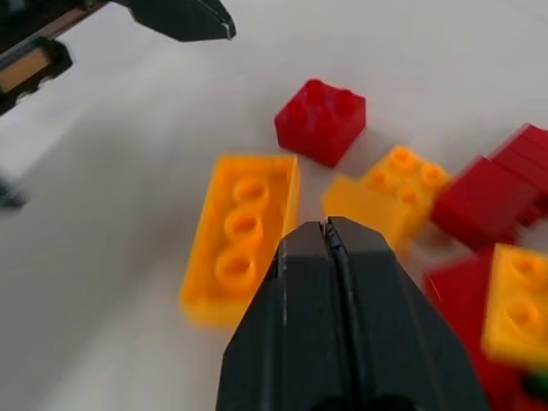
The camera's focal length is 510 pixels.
Prompt: I want to know how far the spot at pixel (429, 272) is from the camera. I need it in centimeters. Digits only.
Response: 16.3

Prompt: quick check: the spot at pixel (183, 27) or the spot at pixel (311, 165) closer to cam?
Response: spot at pixel (183, 27)

Prompt: What's the range from the camera to the spot at pixel (339, 97) (centimeters)? Digits only.
Response: 20.8

Prompt: I'd like to know which is nearer the camera: the spot at pixel (338, 209) or the spot at pixel (446, 147).
Response: spot at pixel (338, 209)

Prompt: Is the camera more than 10 centimeters away from the spot at pixel (24, 44)? True or false?
Response: True.

